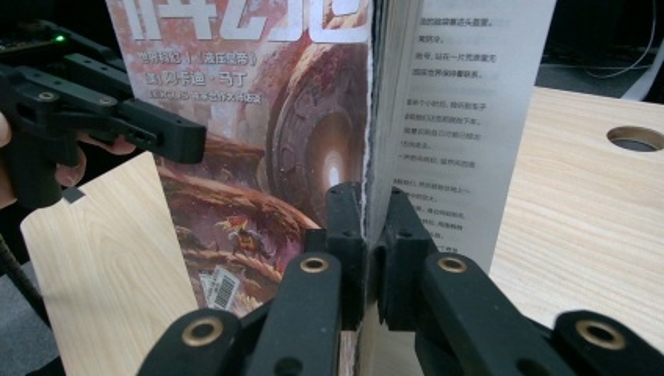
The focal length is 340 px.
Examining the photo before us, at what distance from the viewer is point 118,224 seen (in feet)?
1.302

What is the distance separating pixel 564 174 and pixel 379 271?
33.1 cm

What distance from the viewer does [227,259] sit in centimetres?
21.5

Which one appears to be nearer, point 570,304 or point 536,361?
point 536,361

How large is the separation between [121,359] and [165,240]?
0.412ft

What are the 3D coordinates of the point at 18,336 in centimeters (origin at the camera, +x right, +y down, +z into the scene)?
(-110.4, 52.3, 119.5)

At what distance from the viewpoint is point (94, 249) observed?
1.216 feet

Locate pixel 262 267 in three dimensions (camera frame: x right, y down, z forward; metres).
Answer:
(-0.042, 0.048, 0.208)

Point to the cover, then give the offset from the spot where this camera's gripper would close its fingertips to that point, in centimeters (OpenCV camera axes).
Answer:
(259, 141), offset (-4.5, -2.9, 5.6)

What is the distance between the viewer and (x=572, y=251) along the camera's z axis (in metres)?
0.267

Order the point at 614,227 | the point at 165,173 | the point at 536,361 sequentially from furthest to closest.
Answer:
1. the point at 614,227
2. the point at 165,173
3. the point at 536,361

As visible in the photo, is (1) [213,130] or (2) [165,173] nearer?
(1) [213,130]

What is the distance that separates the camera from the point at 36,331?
47.10 inches

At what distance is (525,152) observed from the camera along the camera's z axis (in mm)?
369

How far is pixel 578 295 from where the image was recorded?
23.9 cm

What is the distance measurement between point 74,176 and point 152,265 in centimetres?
14.9

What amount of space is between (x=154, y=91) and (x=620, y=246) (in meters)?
0.341

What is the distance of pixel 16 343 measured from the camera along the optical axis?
1172mm
